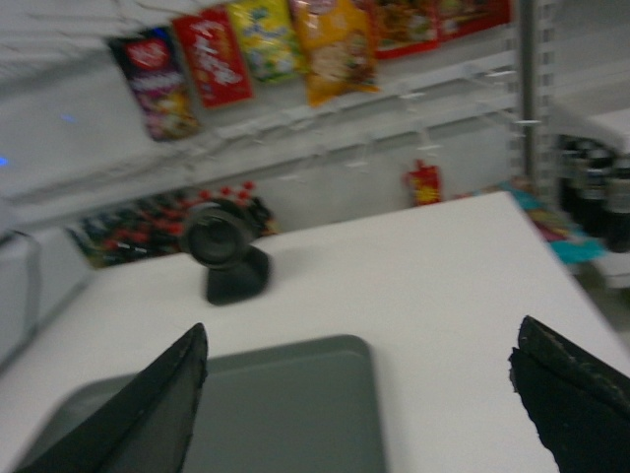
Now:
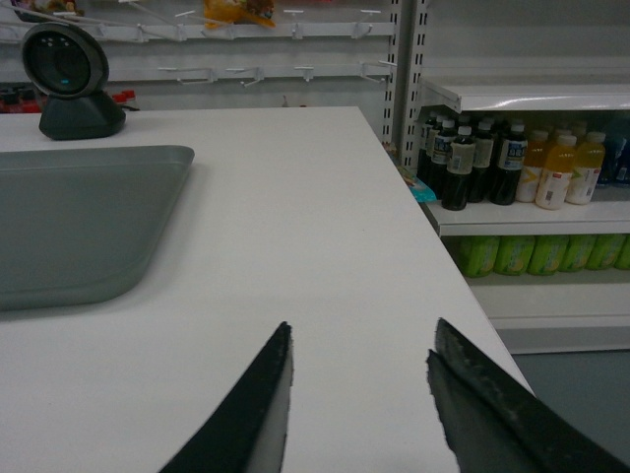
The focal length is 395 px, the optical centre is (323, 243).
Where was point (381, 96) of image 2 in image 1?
[503, 129]
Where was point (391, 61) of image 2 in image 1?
[512, 91]
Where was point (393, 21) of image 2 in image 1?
[508, 48]
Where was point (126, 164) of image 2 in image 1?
[301, 358]
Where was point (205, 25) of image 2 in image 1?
[308, 104]
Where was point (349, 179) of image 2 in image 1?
hidden
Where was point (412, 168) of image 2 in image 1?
[552, 198]
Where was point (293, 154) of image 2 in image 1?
[471, 310]
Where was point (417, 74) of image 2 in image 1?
[547, 96]
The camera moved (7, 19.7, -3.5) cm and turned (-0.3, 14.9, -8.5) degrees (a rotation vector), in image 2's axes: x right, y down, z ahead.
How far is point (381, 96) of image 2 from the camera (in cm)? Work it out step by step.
Match in image 1: (503, 129)
Lens distortion: small
With the camera's turn undone = (503, 129) rotated by (0.3, -14.9, 8.5) degrees = (404, 155)
Parallax in y = 155 - 96 = 59 px
Pixels from centre = 155 - 243 = -88 px
Depth = (focal length * move down - pixels from centre * move ahead) / parallax = (395 * 19.7 - (-88) * (-3.5)) / 59 = (7781.5 - 308) / 59 = 7473.5 / 59 = 126.7 cm
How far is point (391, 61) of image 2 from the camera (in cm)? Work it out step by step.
Match in image 1: (512, 91)
Lens distortion: small
With the camera's turn undone = (512, 91) rotated by (0.3, -14.9, 8.5) degrees = (416, 122)
Parallax in y = 122 - 61 = 61 px
Pixels from centre = 122 - 243 = -121 px
Depth = (focal length * move down - pixels from centre * move ahead) / parallax = (395 * 19.7 - (-121) * (-3.5)) / 61 = (7781.5 - 423.5) / 61 = 7358 / 61 = 120.6 cm
